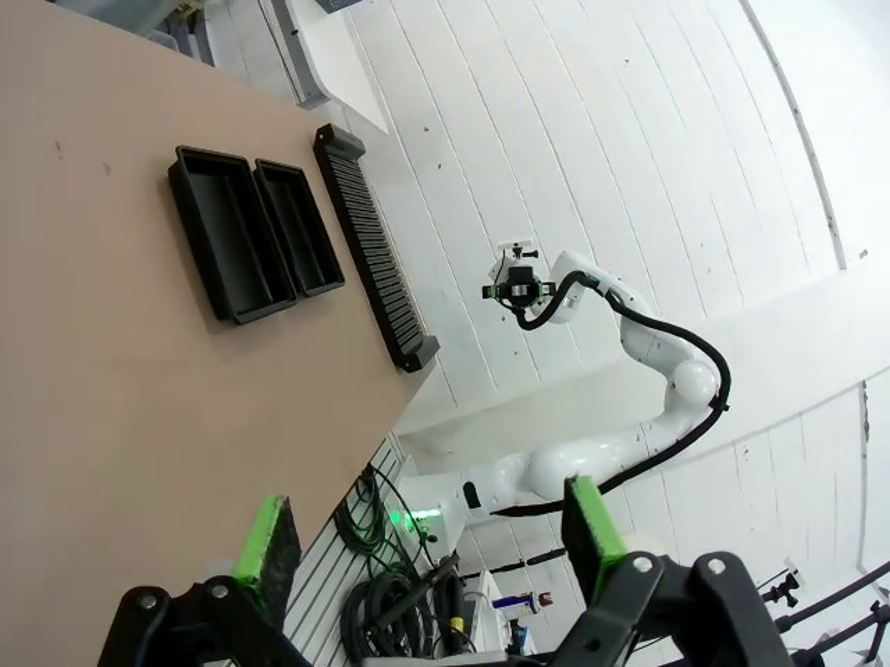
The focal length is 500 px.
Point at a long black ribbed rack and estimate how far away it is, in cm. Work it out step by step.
Position in the image: (412, 348)
Endpoints: (328, 124), (420, 367)
Apparent size = √((420 − 328)² + (367 − 124)²) = 260 px
Real size ≈ 47.0 cm
Depth = focal length × real size / apparent size = 500 × 47.0 / 260 = 90.4 cm
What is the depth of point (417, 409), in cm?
223.1
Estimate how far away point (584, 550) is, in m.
0.111
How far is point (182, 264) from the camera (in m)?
0.426
